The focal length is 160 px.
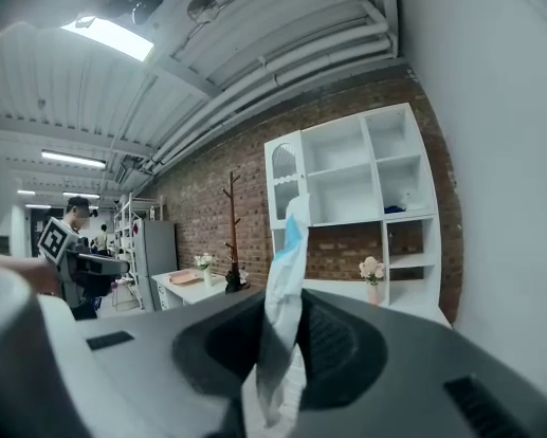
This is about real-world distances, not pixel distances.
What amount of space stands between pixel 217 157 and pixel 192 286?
156.6 cm

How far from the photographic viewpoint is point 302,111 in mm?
1323

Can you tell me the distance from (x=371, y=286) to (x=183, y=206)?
2.65m

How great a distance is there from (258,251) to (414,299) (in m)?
1.31

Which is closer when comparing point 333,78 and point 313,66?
point 313,66

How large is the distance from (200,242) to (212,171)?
0.98 m

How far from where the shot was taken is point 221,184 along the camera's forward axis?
1.89 m

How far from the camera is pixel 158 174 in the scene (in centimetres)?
312.4

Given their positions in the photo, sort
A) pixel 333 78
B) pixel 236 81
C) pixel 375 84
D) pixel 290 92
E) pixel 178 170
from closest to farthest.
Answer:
pixel 375 84 → pixel 333 78 → pixel 290 92 → pixel 236 81 → pixel 178 170

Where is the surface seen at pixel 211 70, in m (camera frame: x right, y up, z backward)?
(-0.690, 1.575, -1.266)

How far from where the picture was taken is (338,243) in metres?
1.17

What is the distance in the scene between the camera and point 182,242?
2.43 meters

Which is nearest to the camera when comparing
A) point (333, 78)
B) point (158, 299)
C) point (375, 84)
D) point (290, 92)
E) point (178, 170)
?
point (375, 84)

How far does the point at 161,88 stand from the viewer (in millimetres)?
1337

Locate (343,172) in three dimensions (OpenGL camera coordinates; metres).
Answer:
(0.438, 0.288, -0.929)

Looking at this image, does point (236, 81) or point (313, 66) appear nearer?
point (313, 66)

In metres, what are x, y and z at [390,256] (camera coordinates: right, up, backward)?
(0.763, -0.254, -0.890)

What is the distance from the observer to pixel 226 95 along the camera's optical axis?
4.112 ft

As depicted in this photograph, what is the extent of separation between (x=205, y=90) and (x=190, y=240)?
2003mm

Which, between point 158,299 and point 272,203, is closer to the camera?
point 272,203

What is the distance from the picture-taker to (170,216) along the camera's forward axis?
2689mm

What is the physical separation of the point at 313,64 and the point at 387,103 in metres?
0.68

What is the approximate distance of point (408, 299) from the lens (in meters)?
0.70
